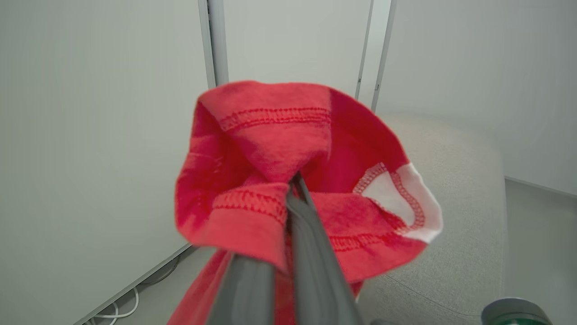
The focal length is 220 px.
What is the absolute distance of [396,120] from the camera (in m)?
1.066

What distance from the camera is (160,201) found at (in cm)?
61.2

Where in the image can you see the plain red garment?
(271,148)

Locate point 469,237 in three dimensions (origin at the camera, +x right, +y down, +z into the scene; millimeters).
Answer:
(358, 159, 420)

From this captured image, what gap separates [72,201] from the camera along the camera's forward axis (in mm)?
445

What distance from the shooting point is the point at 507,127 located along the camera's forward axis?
1.031 metres

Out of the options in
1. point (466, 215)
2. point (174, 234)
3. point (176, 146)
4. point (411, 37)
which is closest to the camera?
point (466, 215)

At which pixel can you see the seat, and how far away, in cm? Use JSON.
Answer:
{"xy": [451, 180], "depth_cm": 58.1}

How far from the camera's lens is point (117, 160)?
496 millimetres

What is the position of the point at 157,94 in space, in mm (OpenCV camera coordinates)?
(-318, -152, 526)

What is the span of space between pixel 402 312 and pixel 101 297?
713 millimetres

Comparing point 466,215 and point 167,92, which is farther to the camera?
point 167,92

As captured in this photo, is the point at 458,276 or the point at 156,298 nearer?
the point at 458,276

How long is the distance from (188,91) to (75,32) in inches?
9.82

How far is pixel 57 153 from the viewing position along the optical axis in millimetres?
404

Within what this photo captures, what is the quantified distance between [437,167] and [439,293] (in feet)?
1.312

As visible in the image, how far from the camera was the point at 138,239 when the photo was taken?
590 mm

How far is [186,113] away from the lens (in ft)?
1.975

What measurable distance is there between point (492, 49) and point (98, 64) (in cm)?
146.0
